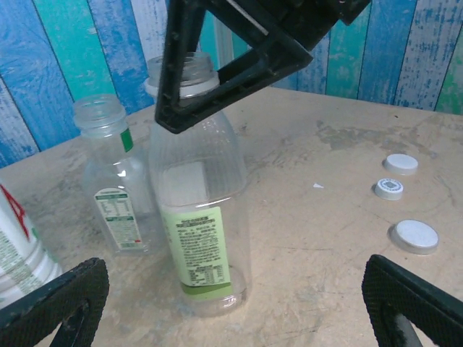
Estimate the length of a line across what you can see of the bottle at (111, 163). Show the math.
Real size ≈ 16.2 cm
Edge pixels: (95, 95), (134, 254)
Size in the image = √((134 - 95)² + (254 - 95)²) = 164 px
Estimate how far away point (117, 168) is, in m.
0.246
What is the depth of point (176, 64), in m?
0.127
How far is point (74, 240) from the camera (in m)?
0.324
